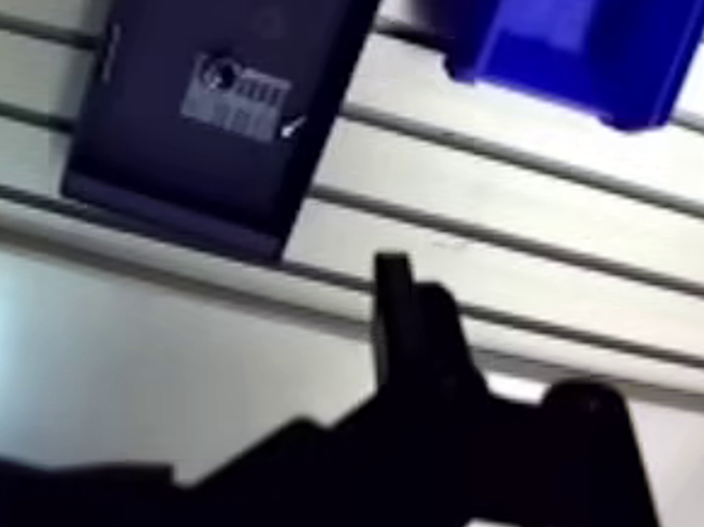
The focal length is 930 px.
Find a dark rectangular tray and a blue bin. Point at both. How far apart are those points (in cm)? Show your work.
Dark rectangular tray: pixel (243, 10), depth ≈ 47.1 cm
Blue bin: pixel (581, 18), depth ≈ 47.7 cm
Difference across the image ≈ 17.9 cm
Depth difference = 47.7 − 47.1 = 0.6 cm
Distance = √(difference across the image² + depth difference²) = √(17.9² + 0.6²) = 17.9 cm
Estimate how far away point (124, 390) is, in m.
0.556
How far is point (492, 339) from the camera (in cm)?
55.4
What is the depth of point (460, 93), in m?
0.494
